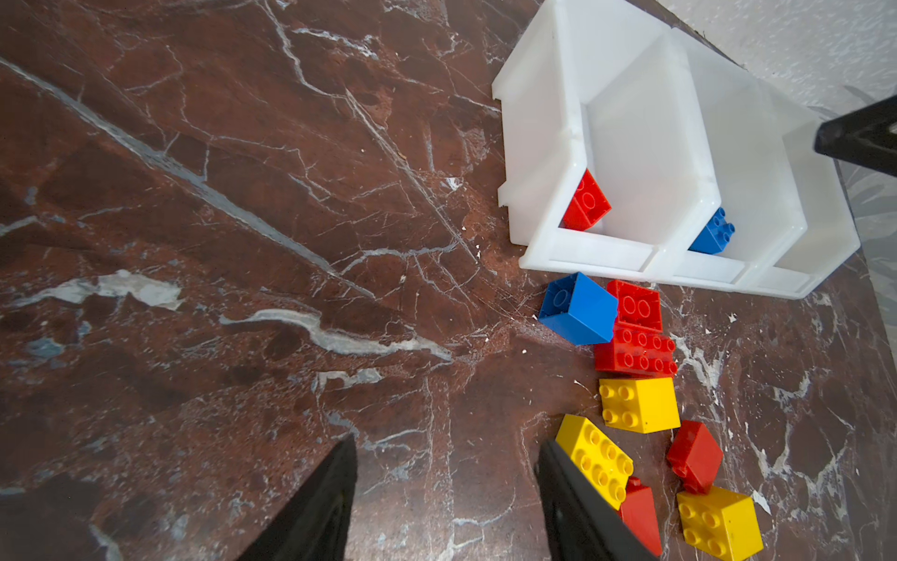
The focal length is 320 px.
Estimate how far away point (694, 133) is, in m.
0.225
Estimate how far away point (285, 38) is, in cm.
20.5
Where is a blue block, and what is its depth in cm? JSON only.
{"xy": [577, 312], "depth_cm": 20.9}
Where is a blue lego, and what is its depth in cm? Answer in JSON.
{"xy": [715, 236], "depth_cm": 27.7}
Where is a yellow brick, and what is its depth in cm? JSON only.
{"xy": [602, 462], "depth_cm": 20.5}
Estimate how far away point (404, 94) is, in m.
0.231
